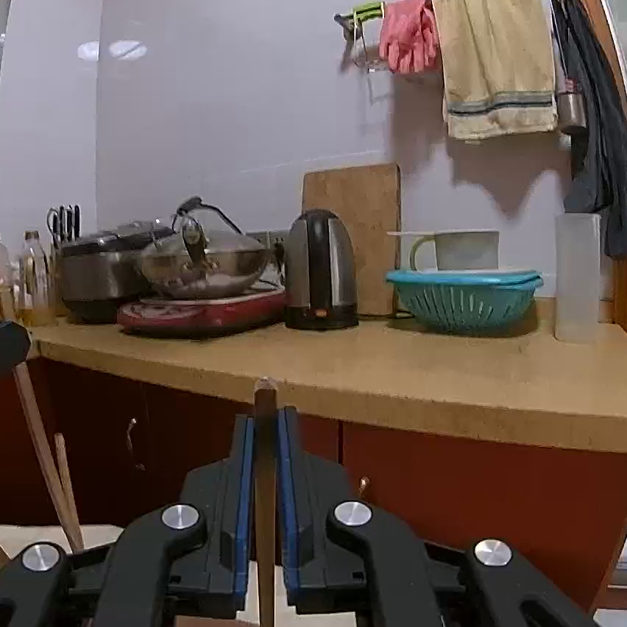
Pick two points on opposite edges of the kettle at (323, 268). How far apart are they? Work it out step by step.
Physical size: about 13.8 cm
Edge pixels: (285, 269), (354, 268)
Size in the image = sqrt((354 - 285)^2 + (269 - 268)^2) = 69 px
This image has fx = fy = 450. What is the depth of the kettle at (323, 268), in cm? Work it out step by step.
Depth = focal length * physical size / size in the image = 450 * 13.8 / 69 = 90.0 cm
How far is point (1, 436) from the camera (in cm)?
85.4
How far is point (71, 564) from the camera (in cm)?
7.0
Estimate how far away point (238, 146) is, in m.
1.25
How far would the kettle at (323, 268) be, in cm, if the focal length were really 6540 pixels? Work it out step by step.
Depth = focal length * physical size / size in the image = 6540 * 13.8 / 69 = 1308.0 cm
